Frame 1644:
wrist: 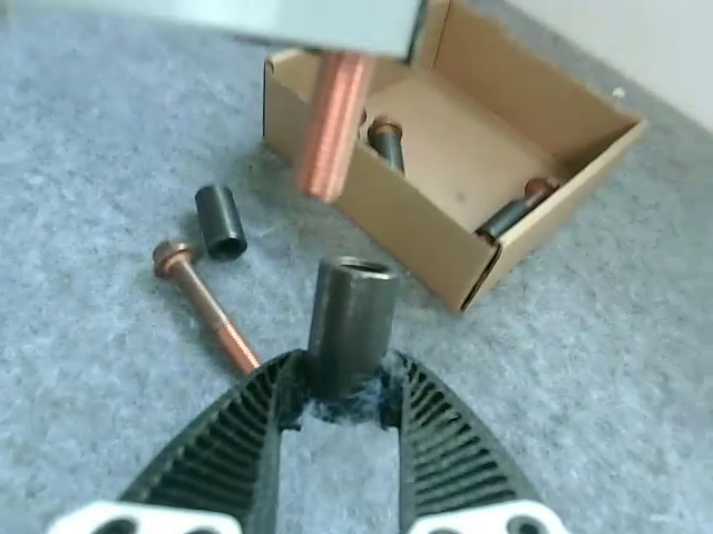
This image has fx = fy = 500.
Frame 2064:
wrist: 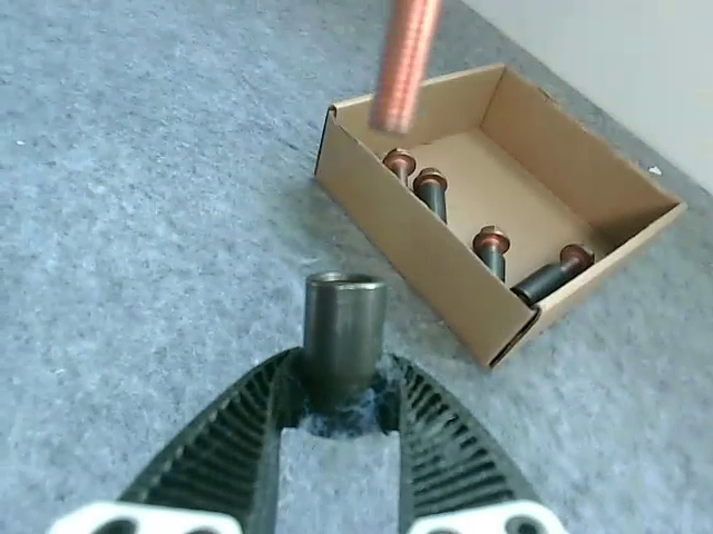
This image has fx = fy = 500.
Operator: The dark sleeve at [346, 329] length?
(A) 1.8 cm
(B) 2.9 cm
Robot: B
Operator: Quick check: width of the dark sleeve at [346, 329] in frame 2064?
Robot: 1.7 cm.
